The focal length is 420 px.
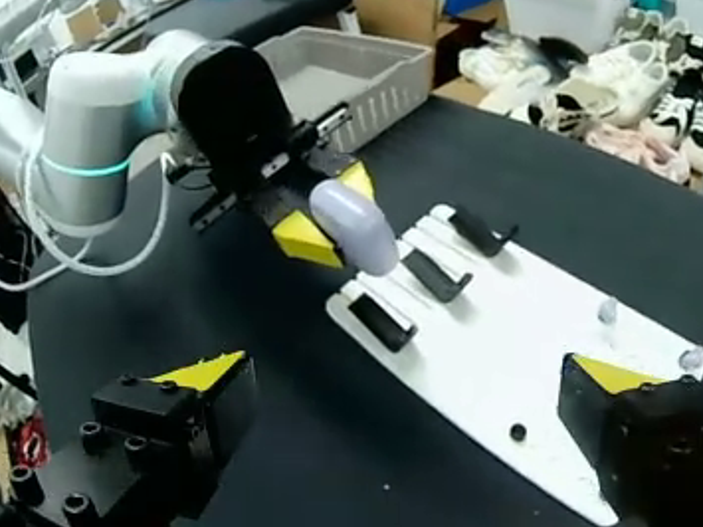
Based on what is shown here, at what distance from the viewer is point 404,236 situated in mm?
404

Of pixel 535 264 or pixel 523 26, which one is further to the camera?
pixel 523 26

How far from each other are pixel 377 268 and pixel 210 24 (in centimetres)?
151.9

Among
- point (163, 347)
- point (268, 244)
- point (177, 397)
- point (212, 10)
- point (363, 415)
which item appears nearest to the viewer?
point (177, 397)

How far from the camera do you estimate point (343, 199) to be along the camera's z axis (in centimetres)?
20.5

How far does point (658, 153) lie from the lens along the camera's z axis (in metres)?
0.606

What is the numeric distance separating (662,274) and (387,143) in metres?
0.366

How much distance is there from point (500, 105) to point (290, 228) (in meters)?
0.830

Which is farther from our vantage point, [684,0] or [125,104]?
[684,0]

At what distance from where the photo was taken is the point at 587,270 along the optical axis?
0.330 m

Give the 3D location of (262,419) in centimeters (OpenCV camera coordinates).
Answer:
(-7.8, 13.3, 33.4)

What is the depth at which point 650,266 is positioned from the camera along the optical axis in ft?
1.011

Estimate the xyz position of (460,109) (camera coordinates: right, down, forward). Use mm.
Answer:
(148, -211, 534)

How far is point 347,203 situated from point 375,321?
5.64 inches

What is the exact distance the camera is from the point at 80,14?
228.2 cm

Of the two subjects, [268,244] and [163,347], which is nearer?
[163,347]

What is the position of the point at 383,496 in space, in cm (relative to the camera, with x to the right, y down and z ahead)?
(1.7, 17.0, 27.0)

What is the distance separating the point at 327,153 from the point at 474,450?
9.03 inches

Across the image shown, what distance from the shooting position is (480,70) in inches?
38.00

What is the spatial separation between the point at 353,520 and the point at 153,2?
328.0 centimetres

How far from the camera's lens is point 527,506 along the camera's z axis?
0.234 metres

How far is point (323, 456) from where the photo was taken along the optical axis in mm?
301

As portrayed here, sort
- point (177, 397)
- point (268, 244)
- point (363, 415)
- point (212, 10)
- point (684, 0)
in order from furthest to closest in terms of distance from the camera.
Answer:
point (212, 10) → point (684, 0) → point (268, 244) → point (363, 415) → point (177, 397)
